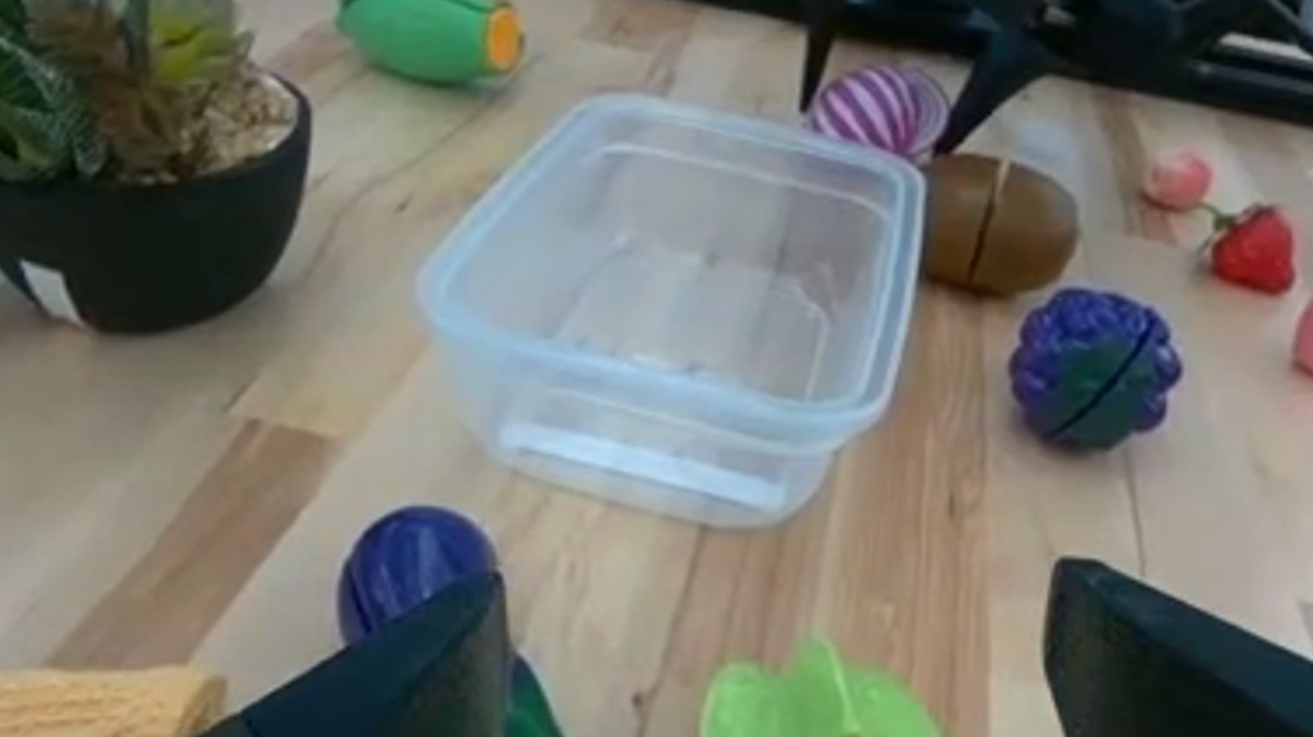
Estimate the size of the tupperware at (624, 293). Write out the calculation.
Actual size ≈ 12.3 cm
Edges: (438, 247), (898, 362)
Size in the image = sqrt((898 - 438)^2 + (362 - 247)^2) = 474 px
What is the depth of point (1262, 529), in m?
0.338
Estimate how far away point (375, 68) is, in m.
0.535
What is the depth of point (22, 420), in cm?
30.2
